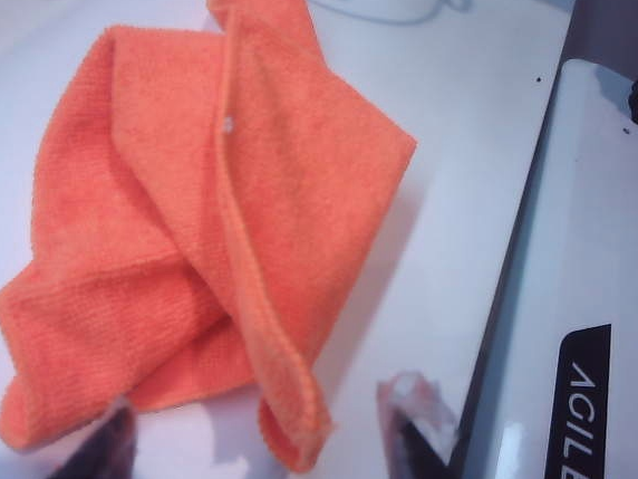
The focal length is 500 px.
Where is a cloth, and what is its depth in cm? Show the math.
Pixel: (215, 179)
Endpoints: (36, 168), (360, 265)
Size in pixels = √((360 - 36)² + (265 - 168)²) = 338 px
Actual size ≈ 12.1 cm
Distance from the camera = focal length × actual size / size in pixels = 500 × 12.1 / 338 = 17.9 cm
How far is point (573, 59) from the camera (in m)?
0.40
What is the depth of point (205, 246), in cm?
16.4
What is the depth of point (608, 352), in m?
0.25
